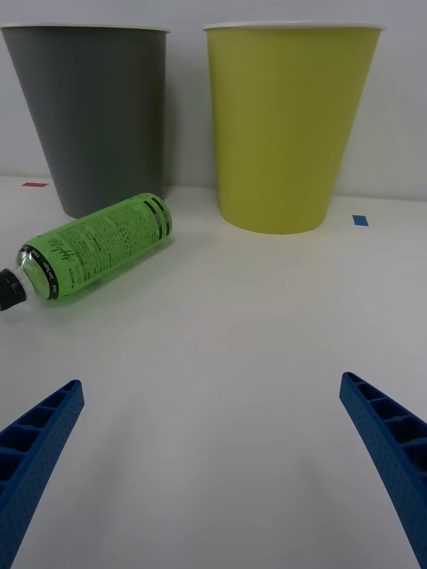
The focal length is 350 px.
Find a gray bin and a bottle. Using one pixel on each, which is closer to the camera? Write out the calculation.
Gray bin: at (97, 113), depth ≈ 41.3 cm
Bottle: at (64, 261), depth ≈ 30.8 cm
Depths: 30.8 < 41.3
Answer: bottle
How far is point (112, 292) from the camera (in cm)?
35.3
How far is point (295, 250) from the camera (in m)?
0.431
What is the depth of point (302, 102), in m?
0.365
